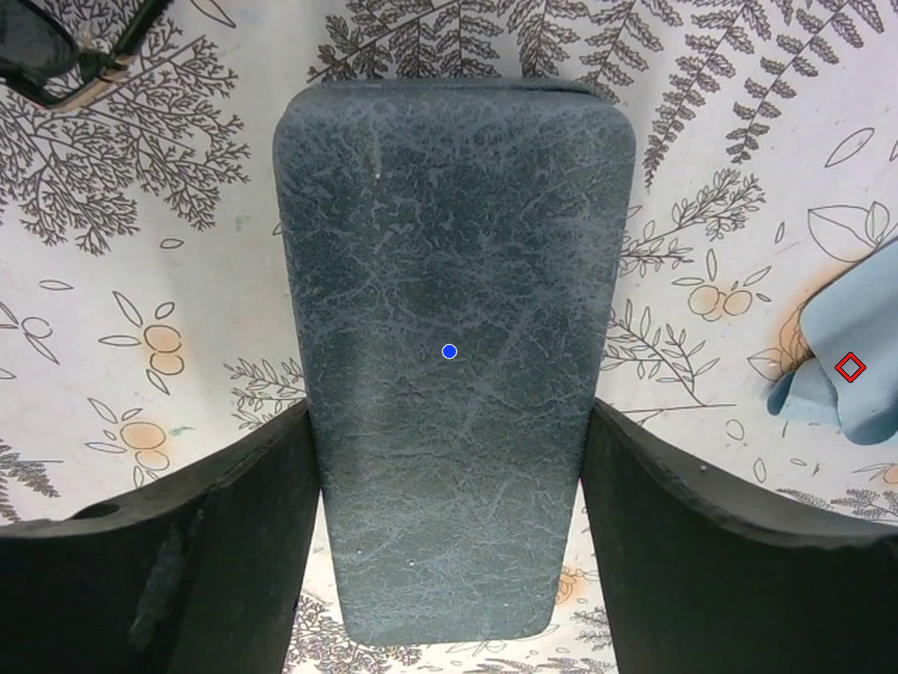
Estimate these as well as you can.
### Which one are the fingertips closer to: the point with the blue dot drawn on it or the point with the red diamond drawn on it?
point with the blue dot drawn on it

